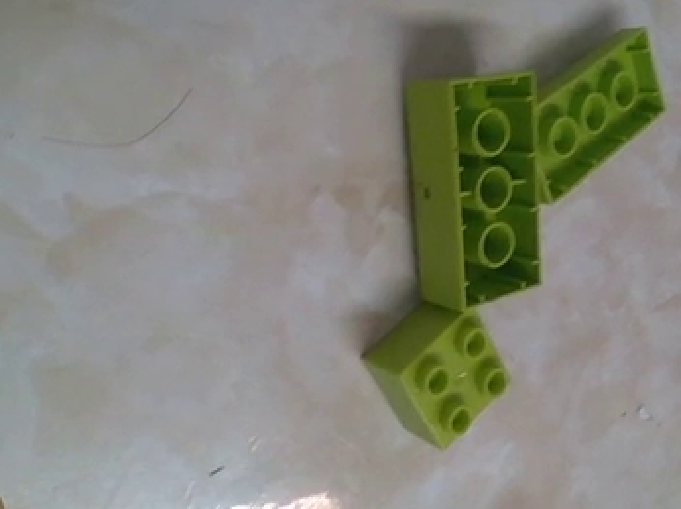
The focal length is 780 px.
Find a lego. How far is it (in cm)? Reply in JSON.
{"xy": [437, 368], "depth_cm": 21.5}
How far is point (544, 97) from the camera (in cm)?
23.7
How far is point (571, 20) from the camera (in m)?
0.255
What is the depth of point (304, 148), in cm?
20.5
